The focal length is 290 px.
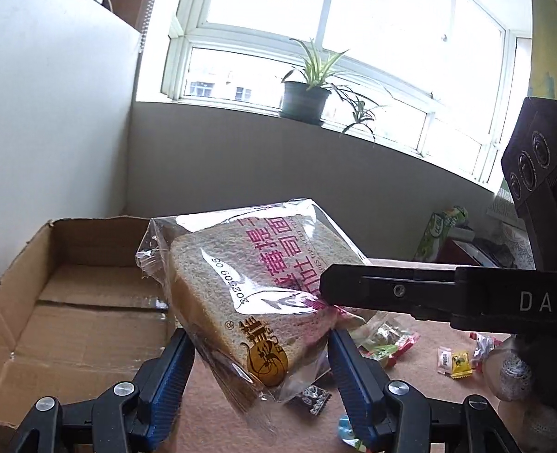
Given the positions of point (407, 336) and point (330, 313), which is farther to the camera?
point (407, 336)

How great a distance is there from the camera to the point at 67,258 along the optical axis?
0.281 m

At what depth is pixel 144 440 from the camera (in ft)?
0.173

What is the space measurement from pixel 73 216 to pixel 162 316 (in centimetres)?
32.4

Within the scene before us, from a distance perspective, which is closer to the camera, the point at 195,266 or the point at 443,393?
the point at 195,266

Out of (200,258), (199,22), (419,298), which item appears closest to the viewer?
(419,298)

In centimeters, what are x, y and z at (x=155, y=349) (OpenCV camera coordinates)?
(-10.8, 10.5, 21.4)

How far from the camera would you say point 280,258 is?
12.5 centimetres

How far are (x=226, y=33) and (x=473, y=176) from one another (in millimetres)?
2101

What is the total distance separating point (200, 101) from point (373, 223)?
1.051 m

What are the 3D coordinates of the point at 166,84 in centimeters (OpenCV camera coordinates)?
(-54.8, -73.4, 123.7)

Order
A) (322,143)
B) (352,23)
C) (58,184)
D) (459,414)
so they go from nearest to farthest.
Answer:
1. (459,414)
2. (58,184)
3. (322,143)
4. (352,23)

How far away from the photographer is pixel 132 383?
6.9 centimetres

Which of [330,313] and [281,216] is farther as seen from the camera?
[281,216]

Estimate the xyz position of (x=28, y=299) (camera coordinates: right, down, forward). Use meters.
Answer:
(-0.250, 0.065, 0.195)

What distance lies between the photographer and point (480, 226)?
114.4cm

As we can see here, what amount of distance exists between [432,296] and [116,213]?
2.555ft

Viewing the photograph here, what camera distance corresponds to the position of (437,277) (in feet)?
0.286

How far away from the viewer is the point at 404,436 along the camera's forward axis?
51mm

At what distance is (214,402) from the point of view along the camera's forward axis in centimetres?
18.4

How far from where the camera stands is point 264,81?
143.0 centimetres

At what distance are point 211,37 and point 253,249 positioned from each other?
1524 mm

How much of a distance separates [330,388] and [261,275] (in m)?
0.172
